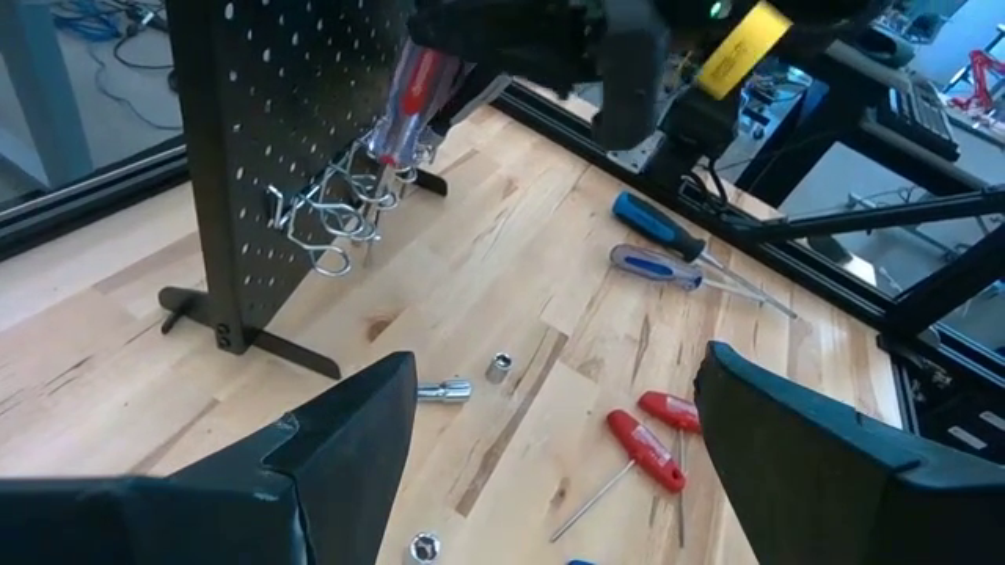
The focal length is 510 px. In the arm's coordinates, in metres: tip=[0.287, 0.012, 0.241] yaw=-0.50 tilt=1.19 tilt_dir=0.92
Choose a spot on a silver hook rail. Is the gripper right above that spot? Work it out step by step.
Silver hook rail: at (339, 220)
Where the gripper would land: below the picture
Gap right in the picture ≈ -0.082 m
Gap up in the picture ≈ 0.261 m
Picture right, in the arm's axes = (cos(yaw), sin(yaw)) = (cos(-0.50), sin(-0.50)) = (0.878, -0.479)
Picture up, in the arm's axes = (-sin(yaw), cos(yaw)) = (0.479, 0.878)
Move = gap right · picture right + gap up · picture up = -0.082 · (0.878, -0.479) + 0.261 · (0.479, 0.878) = (0.053, 0.268) m
New position = tip + move = (0.287, 0.012) + (0.053, 0.268) = (0.340, 0.280) m
Distance to move = √(0.053² + 0.268²) = 0.273 m
Lined up (within 0.02 m)? 0.273 ≥ 0.02, so no
